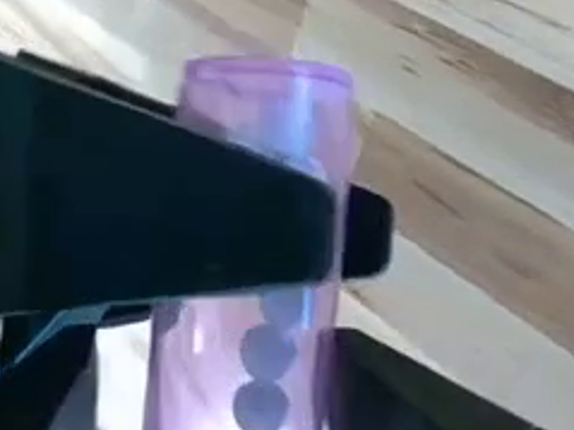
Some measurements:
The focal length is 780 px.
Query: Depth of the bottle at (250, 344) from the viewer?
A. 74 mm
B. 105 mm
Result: B.
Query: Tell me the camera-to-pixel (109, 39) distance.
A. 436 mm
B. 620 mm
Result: A.
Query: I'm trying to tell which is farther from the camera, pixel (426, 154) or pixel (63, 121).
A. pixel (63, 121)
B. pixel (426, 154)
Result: B.
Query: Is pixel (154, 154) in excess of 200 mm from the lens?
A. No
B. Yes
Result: A.
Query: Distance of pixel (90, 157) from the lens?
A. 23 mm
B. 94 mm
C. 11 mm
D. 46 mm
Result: B.
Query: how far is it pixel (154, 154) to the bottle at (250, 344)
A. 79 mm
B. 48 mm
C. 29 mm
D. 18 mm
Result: C.
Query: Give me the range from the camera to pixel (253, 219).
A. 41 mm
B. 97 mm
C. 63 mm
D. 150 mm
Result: B.
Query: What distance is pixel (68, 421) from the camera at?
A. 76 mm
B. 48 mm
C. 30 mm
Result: A.
